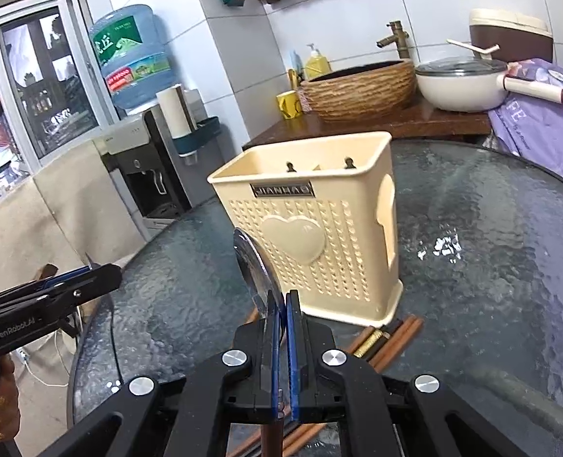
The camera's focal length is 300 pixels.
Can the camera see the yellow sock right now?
No.

Point to the cream utensil holder, then give the depth in cm.
(x=319, y=238), 22.2 cm

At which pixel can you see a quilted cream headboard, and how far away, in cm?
Not in the image.

Pick the nearer of pixel (x=208, y=320) and pixel (x=100, y=129).
Pixel (x=208, y=320).

